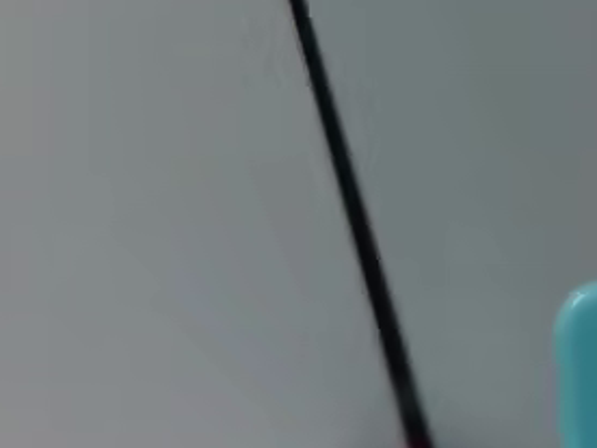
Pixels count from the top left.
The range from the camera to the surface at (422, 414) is 35.1 inches.
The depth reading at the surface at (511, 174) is 26.5 inches.
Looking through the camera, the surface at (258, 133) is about 33.2 inches away.
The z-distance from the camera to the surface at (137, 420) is 33.2 inches.
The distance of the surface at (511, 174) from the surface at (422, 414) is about 10.5 inches.
